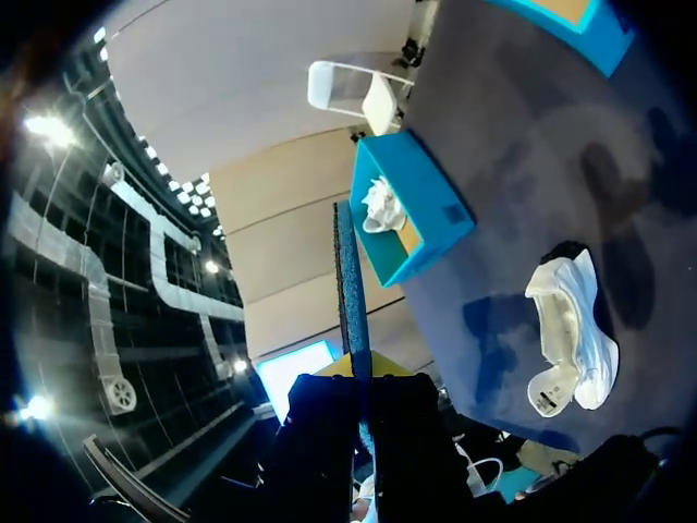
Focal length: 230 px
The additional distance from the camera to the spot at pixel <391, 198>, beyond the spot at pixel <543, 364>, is 25.5 cm.
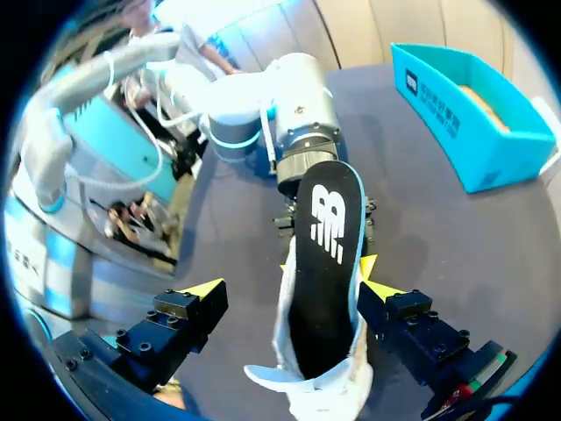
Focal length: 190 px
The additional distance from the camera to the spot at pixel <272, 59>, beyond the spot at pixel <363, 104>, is 89.9 cm.
